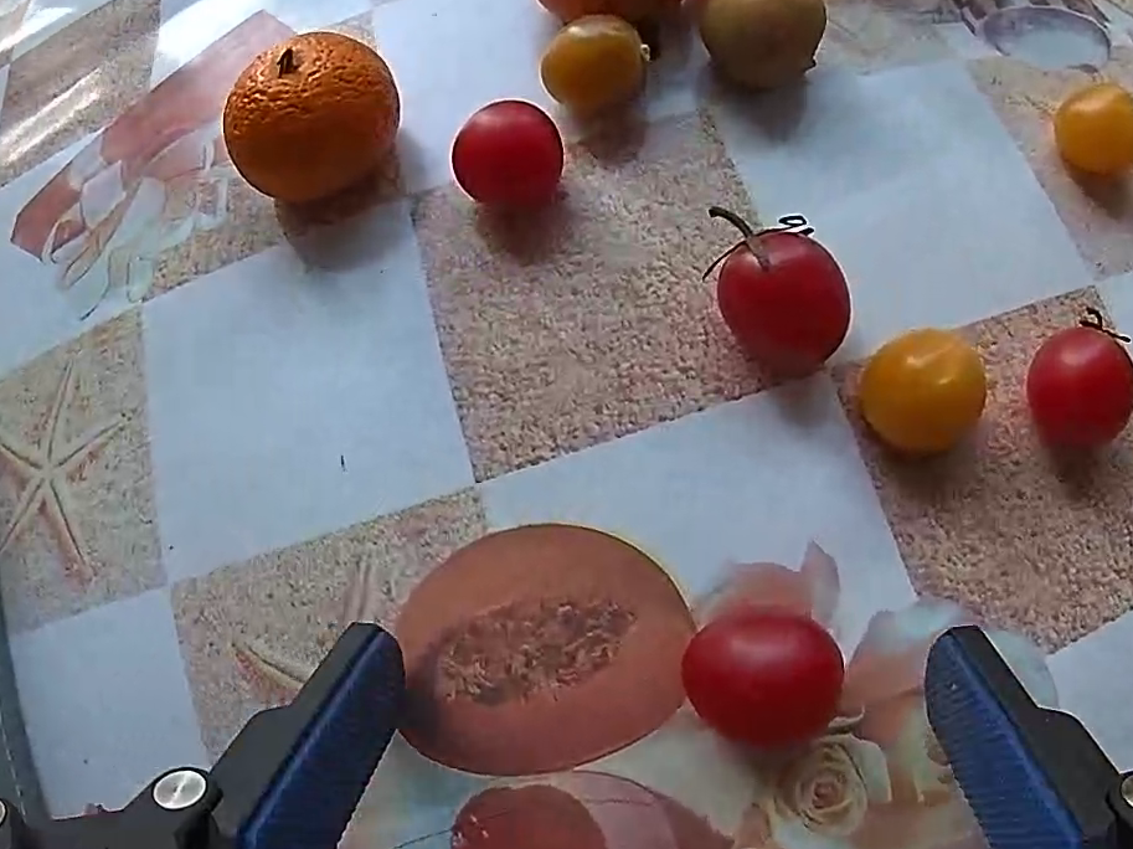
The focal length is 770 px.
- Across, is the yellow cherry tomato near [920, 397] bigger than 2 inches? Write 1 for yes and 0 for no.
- 0
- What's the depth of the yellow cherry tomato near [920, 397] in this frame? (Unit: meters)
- Estimated at 0.120 meters.
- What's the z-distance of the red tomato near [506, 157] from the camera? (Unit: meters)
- Around 0.131 meters.
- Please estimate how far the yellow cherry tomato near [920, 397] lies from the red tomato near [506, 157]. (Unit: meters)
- Roughly 0.084 meters in a straight line.
